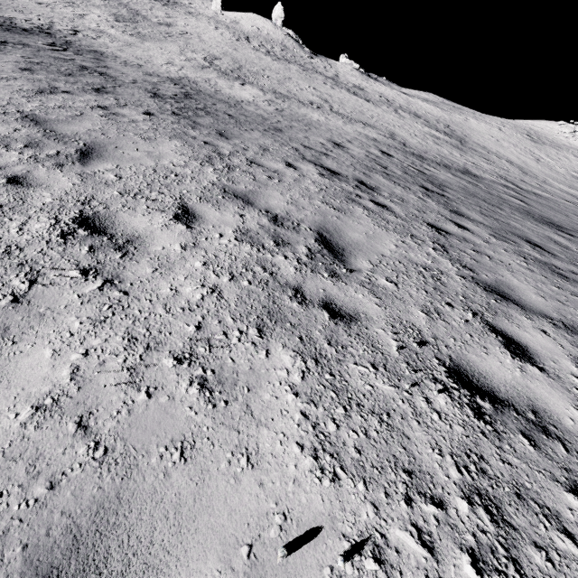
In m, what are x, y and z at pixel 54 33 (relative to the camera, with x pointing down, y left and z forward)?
(-14.70, 13.51, 16.66)

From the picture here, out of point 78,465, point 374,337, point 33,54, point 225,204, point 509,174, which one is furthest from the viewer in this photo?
point 509,174

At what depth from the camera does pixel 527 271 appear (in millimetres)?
5039

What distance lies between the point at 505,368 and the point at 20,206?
209 inches

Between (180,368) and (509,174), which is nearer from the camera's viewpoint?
(180,368)

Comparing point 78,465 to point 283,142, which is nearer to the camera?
point 78,465

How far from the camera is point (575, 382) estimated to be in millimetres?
2881

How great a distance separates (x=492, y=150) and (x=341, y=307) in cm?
3460

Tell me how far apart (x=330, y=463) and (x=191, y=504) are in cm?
80

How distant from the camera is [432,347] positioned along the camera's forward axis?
2.81 metres

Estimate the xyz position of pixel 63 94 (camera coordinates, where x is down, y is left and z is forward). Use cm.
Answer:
(-481, 557, 715)

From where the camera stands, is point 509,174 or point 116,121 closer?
point 116,121

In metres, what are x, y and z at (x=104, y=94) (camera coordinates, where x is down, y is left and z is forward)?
(-5.54, 5.26, 8.23)

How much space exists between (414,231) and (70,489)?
548cm

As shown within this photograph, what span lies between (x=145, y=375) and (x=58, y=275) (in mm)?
1347

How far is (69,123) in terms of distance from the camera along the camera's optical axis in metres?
5.52

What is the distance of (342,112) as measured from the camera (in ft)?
73.0

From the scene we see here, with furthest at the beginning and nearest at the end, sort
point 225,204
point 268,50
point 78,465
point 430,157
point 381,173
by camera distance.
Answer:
1. point 268,50
2. point 430,157
3. point 381,173
4. point 225,204
5. point 78,465

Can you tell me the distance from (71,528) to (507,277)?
5622 mm

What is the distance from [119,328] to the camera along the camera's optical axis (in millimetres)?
2184

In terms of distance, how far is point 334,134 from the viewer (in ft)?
47.8

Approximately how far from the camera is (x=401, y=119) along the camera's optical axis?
26781mm

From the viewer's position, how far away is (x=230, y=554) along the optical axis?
134cm
